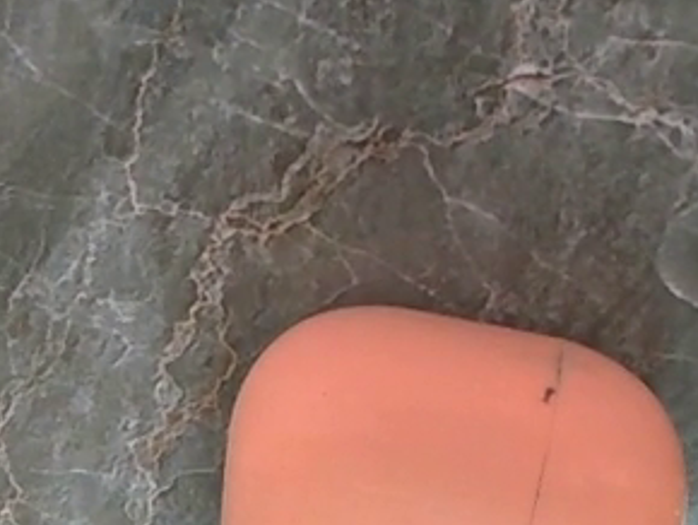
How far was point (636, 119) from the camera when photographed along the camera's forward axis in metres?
0.086

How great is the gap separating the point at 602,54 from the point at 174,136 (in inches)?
1.72

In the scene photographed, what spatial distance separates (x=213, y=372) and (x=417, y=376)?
0.030 meters

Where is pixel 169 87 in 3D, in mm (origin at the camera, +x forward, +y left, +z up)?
(96, 18, 18)

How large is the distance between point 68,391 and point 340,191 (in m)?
0.043

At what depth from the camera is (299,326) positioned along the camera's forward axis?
0.096 m

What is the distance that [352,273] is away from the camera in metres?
0.100

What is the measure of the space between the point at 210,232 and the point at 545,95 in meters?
0.038

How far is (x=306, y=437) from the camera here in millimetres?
88

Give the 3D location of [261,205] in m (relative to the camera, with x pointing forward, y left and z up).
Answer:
(0.099, 0.009, 0.006)

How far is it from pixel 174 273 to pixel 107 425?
0.076ft

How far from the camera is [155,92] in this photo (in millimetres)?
97

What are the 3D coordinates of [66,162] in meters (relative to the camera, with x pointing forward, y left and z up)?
(0.102, 0.030, 0.011)

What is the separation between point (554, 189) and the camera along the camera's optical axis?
0.298 feet

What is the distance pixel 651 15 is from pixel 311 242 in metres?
0.040

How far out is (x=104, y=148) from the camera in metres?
0.100

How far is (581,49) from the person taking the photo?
0.279 ft

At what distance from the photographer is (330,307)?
102 mm

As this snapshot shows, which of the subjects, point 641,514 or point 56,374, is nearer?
point 641,514
